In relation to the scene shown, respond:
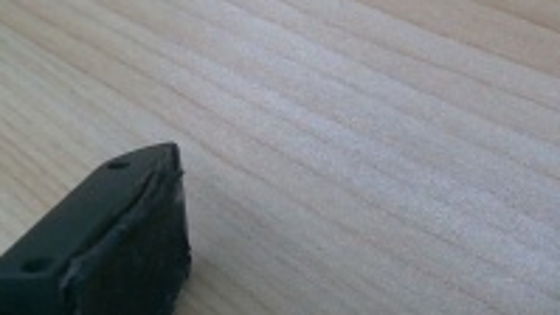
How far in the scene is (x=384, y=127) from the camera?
0.113 metres

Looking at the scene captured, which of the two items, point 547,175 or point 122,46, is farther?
point 122,46

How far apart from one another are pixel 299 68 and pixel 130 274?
0.060 metres

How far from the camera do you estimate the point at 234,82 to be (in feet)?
0.399

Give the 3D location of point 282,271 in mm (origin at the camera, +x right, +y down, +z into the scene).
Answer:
(1, 19, 104)

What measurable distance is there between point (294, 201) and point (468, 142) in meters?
0.034

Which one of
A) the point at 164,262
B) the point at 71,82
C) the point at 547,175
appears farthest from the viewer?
the point at 71,82

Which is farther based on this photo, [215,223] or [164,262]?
[215,223]

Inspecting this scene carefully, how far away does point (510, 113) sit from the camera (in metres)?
0.112

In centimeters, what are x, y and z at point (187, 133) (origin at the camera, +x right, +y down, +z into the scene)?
(-1.7, -0.5, 11.8)

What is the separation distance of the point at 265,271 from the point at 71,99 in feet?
0.174

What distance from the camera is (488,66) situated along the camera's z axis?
11.8 cm

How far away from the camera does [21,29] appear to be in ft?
0.444

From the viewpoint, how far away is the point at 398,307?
9.9cm

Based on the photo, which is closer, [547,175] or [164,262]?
[164,262]

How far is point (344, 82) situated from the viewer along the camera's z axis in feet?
0.389

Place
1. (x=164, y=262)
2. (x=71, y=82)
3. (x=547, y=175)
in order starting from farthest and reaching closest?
(x=71, y=82), (x=547, y=175), (x=164, y=262)

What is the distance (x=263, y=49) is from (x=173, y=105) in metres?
0.021

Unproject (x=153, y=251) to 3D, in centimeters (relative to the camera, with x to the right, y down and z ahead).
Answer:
(-1.6, 1.2, 8.1)

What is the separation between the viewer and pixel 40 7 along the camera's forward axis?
13.7 cm

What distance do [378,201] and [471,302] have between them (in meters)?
0.023

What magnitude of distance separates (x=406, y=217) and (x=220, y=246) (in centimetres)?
3.2

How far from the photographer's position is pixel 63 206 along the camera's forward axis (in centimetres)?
7.5
